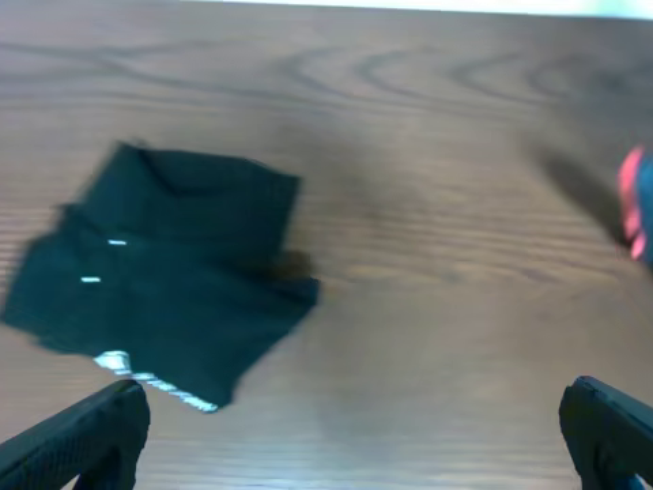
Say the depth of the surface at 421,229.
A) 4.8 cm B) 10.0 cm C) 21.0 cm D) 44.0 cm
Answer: D)
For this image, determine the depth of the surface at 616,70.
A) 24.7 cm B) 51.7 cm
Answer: B)
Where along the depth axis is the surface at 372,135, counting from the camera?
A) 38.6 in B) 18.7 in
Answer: B)
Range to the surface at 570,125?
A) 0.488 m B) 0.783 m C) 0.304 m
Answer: A)
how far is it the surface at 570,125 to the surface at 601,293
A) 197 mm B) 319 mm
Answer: A)
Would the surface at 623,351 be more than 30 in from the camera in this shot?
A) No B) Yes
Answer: A)
